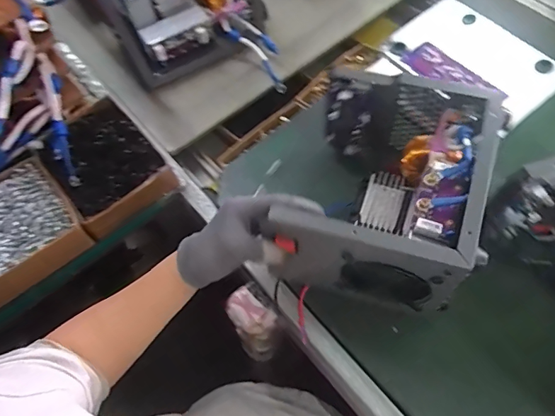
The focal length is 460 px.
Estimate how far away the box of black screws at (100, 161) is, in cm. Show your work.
Edges: (75, 119), (137, 213)
True size ≈ 15.2 cm
Size in pixels = sqrt((137 - 75)^2 + (213 - 119)^2) = 113 px
Distance from the camera = focal length * true size / size in pixels = 460 * 15.2 / 113 = 61.9 cm
